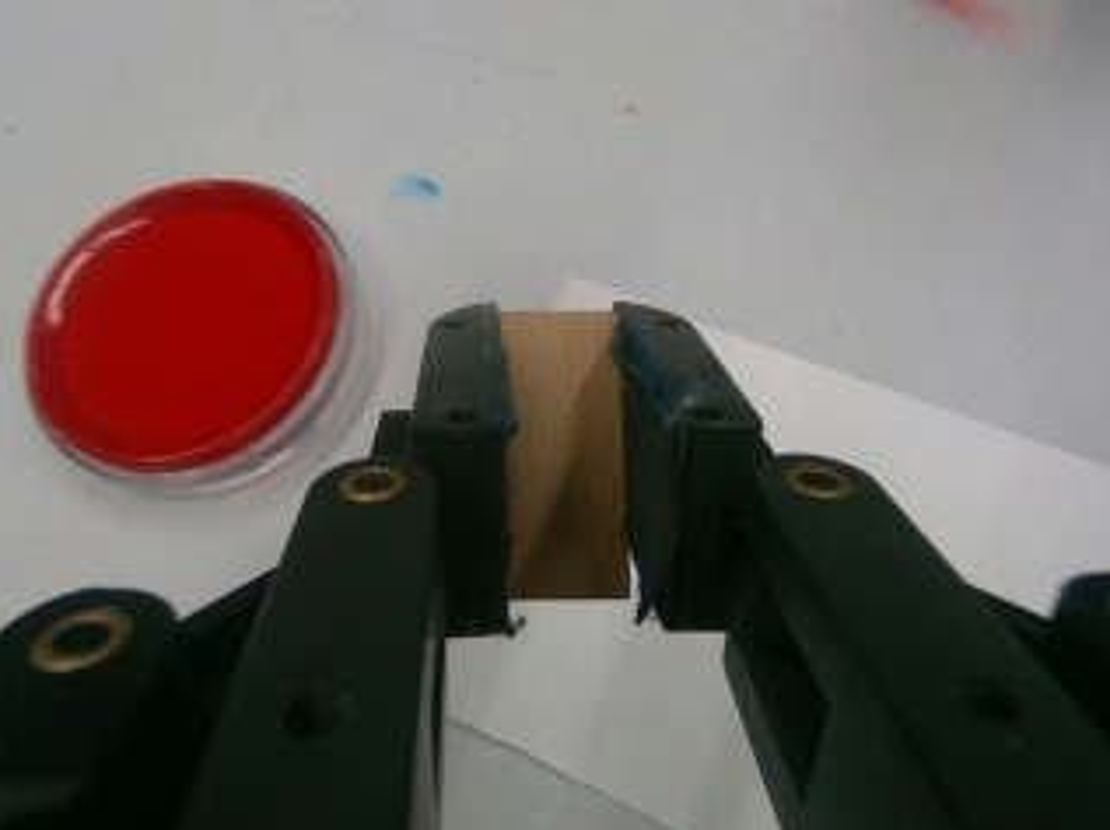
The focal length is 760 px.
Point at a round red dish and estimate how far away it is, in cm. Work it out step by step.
Location: (183, 355)
Edge pixels: (29, 332), (341, 332)
Span in pixels = 341 − 29 = 312 px
Physical span ≈ 7.6 cm
Distance = focal length × physical span / span in pixels = 760 × 7.6 / 312 = 18.5 cm
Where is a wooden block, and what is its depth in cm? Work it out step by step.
Location: (569, 558)
Edge pixels: (560, 314), (571, 598)
Span in pixels = √((571 − 560)² + (598 − 314)²) = 284 px
Physical span ≈ 3.9 cm
Distance = focal length × physical span / span in pixels = 760 × 3.9 / 284 = 10.4 cm
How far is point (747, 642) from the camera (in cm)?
8.3
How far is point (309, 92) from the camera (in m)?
0.22
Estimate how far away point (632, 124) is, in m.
0.20
